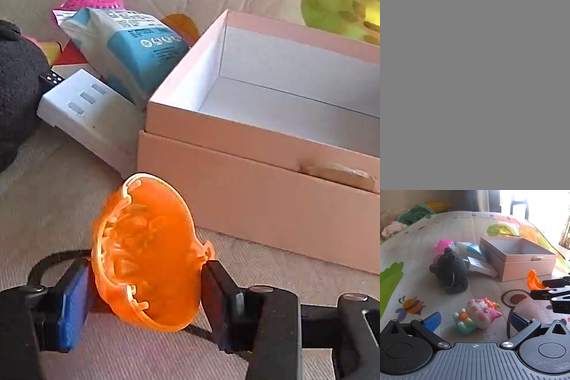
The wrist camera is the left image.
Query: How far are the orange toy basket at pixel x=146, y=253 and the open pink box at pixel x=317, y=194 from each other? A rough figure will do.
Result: about 10 cm
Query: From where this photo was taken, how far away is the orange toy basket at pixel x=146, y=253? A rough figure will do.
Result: about 13 cm
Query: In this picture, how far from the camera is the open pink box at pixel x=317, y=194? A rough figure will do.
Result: about 20 cm
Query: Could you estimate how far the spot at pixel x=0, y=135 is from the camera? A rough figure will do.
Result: about 24 cm
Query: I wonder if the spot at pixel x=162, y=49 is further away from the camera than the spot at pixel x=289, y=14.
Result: no
